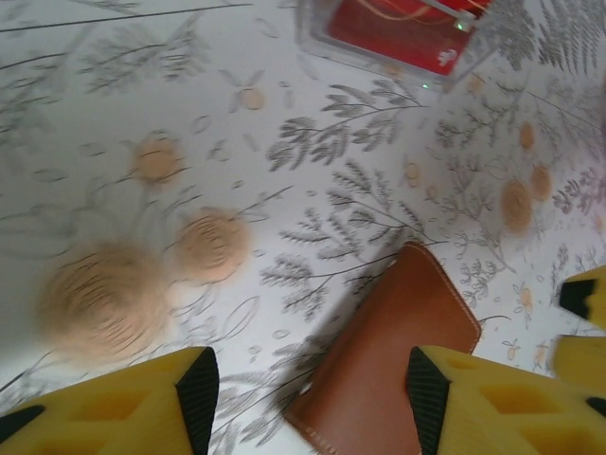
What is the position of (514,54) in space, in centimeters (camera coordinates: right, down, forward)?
(15.3, -12.7, 26.7)

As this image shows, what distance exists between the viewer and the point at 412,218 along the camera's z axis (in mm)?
206

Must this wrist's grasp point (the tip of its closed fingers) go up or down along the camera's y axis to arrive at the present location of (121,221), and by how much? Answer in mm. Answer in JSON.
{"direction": "up", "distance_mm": 37}

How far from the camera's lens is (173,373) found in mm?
76

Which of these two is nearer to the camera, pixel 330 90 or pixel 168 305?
pixel 168 305

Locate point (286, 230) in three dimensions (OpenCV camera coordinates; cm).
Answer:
(-0.9, 0.1, 16.4)

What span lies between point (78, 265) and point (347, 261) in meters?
0.113

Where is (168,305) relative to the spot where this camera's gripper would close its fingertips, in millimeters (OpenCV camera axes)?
(-53, -5, 43)

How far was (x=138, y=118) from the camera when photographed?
133mm

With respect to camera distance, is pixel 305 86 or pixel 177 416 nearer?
pixel 177 416

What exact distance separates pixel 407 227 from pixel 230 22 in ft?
0.434

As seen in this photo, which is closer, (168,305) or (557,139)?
(168,305)

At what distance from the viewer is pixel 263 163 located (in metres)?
0.159

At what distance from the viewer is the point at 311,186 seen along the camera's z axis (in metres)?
0.172

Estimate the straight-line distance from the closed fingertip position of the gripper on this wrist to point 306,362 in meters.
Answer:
0.078

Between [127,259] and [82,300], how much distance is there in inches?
0.75

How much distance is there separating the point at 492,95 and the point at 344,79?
0.130 m

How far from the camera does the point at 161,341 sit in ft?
0.444

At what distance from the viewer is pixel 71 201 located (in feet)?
0.399

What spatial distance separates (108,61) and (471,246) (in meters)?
0.215

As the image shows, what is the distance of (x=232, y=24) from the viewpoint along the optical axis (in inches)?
6.03

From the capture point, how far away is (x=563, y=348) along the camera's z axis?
141 millimetres

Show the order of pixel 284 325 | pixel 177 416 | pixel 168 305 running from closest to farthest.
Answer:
1. pixel 177 416
2. pixel 168 305
3. pixel 284 325

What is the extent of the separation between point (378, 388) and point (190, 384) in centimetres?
11.7

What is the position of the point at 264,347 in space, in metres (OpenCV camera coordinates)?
(-0.018, 0.051, 0.157)

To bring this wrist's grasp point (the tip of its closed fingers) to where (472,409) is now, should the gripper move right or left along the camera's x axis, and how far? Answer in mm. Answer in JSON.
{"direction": "right", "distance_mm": 25}

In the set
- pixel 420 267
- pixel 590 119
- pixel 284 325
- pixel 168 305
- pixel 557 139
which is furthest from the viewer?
pixel 590 119
